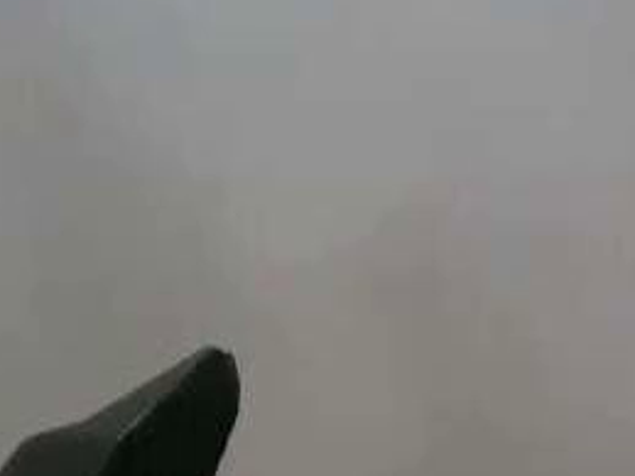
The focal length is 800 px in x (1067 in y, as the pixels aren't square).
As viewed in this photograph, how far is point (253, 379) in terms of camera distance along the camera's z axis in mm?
489

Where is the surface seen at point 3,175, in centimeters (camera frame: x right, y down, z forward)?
(-18.0, -2.5, 52.1)

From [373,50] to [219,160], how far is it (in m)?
0.101

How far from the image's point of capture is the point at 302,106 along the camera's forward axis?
1.517 ft

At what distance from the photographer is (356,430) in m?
0.473

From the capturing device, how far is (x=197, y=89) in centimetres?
47.9

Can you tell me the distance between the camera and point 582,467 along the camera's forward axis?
0.435m

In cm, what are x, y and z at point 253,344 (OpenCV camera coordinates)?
(-3.6, 4.8, 48.6)

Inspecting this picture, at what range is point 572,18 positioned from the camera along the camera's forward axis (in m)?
0.414

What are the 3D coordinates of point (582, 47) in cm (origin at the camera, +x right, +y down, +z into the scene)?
(14.0, -7.6, 41.4)

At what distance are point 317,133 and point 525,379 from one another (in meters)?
0.156

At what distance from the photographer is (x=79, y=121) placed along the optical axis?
19.80 inches

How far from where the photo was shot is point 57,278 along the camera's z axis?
1.701 feet

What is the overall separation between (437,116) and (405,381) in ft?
0.377

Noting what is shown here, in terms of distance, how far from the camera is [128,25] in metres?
0.487

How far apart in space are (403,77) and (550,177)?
90 mm

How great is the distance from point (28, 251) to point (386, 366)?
0.222 metres
